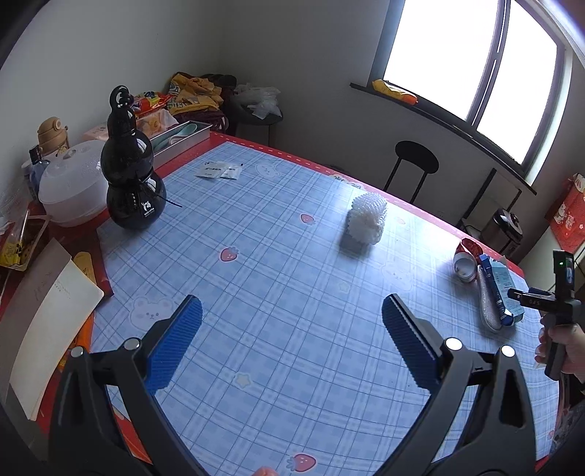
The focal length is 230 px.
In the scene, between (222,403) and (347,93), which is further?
(347,93)

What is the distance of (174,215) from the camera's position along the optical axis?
1.136 feet

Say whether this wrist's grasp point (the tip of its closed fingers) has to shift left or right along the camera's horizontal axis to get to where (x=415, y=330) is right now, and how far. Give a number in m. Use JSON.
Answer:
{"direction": "right", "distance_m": 0.049}

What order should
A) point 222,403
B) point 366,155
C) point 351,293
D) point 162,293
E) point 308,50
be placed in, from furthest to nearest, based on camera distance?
point 366,155 → point 308,50 → point 351,293 → point 162,293 → point 222,403

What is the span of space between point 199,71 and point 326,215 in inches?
41.88

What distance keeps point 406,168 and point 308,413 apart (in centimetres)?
130.9

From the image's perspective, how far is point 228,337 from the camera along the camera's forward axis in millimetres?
232

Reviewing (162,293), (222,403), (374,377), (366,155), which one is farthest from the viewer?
(366,155)

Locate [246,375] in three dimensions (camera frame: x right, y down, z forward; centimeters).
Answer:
(-5.0, 15.1, 20.4)

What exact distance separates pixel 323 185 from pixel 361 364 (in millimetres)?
378

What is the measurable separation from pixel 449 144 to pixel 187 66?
1.45 m

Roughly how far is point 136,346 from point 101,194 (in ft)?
1.34

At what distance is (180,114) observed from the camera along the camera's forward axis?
639 mm

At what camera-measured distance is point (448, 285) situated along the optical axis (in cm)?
35.2

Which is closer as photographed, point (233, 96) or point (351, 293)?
point (351, 293)

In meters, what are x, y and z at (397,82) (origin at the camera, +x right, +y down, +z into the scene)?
(0.594, -0.864, 0.963)

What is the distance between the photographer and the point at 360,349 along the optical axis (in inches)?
9.80

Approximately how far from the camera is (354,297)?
30.4cm

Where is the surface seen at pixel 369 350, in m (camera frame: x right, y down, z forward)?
(0.098, 0.148, 0.248)

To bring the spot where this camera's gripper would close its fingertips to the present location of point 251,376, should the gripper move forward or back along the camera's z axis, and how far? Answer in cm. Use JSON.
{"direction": "forward", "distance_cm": 7.4}

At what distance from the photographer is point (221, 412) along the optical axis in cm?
16.9

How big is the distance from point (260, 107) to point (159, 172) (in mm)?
643

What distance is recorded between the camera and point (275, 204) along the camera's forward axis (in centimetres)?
41.7

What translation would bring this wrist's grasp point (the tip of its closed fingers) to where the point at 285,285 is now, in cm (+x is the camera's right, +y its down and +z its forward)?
(-1.0, 3.3, 16.9)

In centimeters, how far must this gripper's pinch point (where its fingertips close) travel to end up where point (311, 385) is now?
15.4

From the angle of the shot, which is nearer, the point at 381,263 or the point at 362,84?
the point at 381,263

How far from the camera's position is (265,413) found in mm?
177
